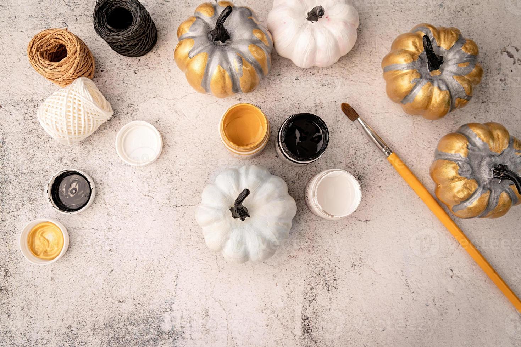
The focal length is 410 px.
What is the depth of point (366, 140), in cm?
33.6
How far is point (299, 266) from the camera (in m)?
0.33
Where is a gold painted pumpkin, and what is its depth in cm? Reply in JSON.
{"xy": [432, 70], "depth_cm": 29.4}
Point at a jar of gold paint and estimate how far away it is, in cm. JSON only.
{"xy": [244, 130], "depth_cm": 31.5}
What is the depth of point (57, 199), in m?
0.33
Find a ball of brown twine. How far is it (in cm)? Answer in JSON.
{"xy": [60, 56], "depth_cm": 33.1}
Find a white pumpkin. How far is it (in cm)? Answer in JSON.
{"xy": [248, 217], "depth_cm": 28.4}
